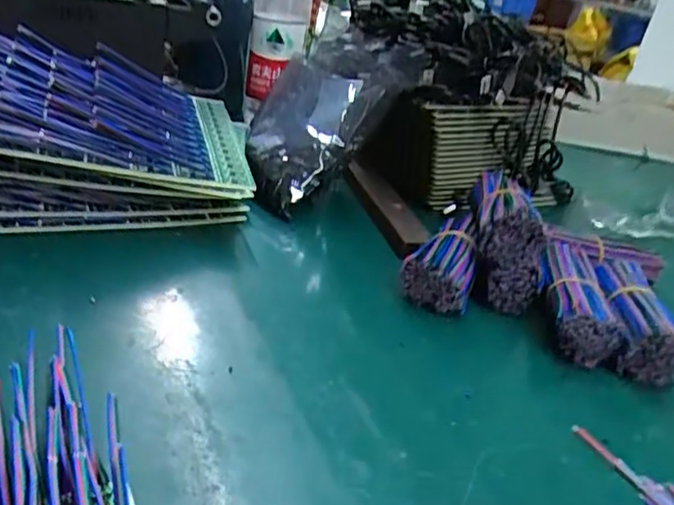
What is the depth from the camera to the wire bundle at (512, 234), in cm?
45.9
